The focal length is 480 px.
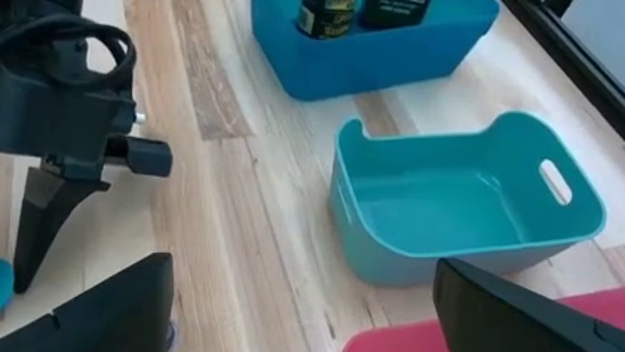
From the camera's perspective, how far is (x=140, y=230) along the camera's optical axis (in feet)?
0.976

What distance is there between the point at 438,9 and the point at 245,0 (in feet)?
0.598

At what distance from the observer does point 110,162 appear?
273 millimetres

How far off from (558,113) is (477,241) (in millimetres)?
179

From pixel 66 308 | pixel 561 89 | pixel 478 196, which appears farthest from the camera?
pixel 561 89

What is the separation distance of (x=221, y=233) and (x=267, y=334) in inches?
2.85

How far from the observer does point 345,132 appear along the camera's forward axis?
12.16 inches

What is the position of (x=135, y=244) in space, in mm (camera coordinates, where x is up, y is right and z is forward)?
(-43, -111, 292)

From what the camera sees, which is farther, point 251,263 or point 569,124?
point 569,124

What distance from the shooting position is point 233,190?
0.332 metres

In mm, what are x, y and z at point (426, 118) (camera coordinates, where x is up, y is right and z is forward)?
(48, 94, 416)

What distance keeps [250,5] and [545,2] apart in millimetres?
325

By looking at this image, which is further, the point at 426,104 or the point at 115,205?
the point at 426,104

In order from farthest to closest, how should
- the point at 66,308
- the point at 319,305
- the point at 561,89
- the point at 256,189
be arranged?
1. the point at 561,89
2. the point at 256,189
3. the point at 319,305
4. the point at 66,308

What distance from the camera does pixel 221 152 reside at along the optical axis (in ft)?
1.150

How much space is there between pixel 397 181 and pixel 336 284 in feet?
0.314

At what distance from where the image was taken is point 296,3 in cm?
46.0

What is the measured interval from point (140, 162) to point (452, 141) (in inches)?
8.49

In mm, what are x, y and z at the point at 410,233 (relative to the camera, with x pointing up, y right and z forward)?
(-40, 66, 338)

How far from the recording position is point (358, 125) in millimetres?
315

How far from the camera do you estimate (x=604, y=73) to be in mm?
475

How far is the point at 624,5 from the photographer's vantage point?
2.550m

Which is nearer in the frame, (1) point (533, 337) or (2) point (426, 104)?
(1) point (533, 337)
